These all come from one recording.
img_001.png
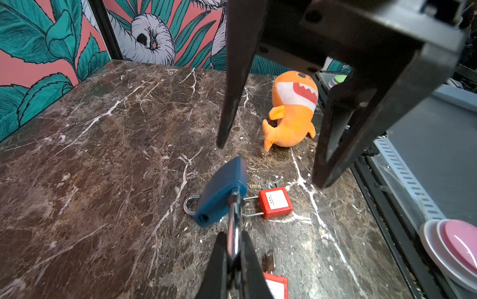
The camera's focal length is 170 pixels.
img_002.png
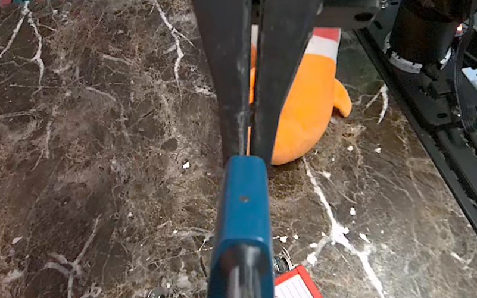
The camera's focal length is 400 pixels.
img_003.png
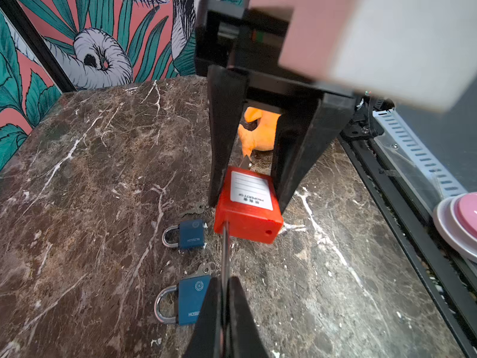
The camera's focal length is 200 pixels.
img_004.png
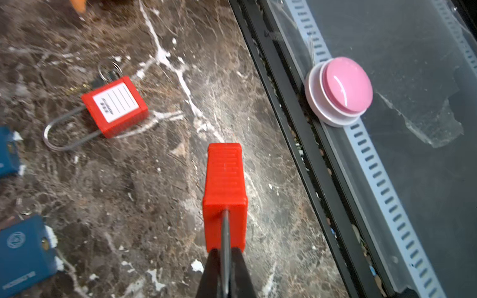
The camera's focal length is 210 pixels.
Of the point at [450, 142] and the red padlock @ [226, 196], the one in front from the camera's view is the red padlock @ [226, 196].
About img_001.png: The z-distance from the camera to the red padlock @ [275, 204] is 27 centimetres.
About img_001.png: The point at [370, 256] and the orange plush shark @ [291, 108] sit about 27 centimetres from each other.
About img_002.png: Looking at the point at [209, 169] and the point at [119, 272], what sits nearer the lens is the point at [119, 272].
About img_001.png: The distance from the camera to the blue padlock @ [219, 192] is 11 centimetres.
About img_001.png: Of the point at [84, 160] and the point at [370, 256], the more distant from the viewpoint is the point at [84, 160].
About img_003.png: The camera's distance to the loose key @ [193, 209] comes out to 32 centimetres.
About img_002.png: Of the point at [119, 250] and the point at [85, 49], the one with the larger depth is the point at [85, 49].
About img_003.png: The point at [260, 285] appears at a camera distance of 26 centimetres.
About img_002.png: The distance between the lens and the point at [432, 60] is 43 centimetres.
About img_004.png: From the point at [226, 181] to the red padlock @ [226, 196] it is 1 centimetre.
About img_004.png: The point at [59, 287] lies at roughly 17 centimetres from the camera.
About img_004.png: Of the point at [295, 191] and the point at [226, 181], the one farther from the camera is the point at [295, 191].
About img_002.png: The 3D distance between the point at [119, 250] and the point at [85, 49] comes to 27 centimetres.
